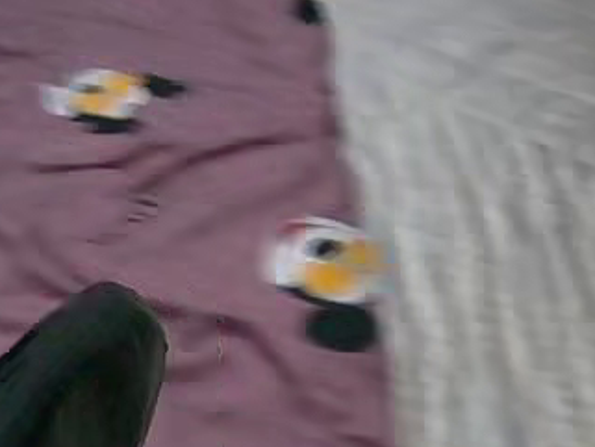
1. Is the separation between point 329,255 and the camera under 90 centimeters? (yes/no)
Yes.
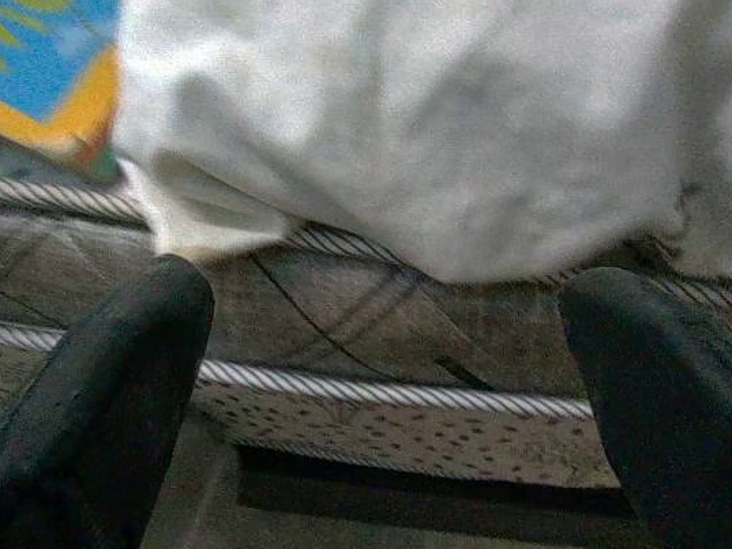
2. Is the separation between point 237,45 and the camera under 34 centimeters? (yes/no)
Yes.
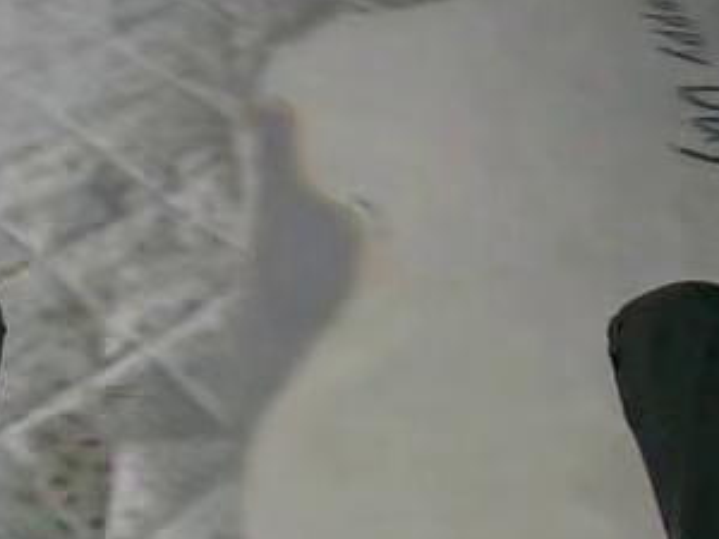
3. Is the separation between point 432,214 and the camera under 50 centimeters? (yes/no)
Yes.
